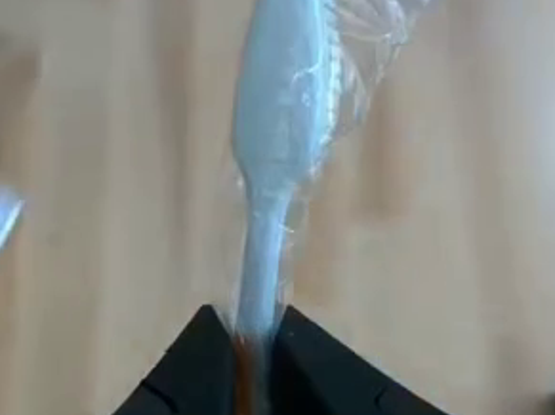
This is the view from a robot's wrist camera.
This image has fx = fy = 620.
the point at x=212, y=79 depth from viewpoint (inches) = 15.0
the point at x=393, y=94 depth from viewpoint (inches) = 16.4
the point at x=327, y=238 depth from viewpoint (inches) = 14.4
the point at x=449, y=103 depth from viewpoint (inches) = 16.8
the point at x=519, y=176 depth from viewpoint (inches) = 16.7
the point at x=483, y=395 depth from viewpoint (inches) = 14.3
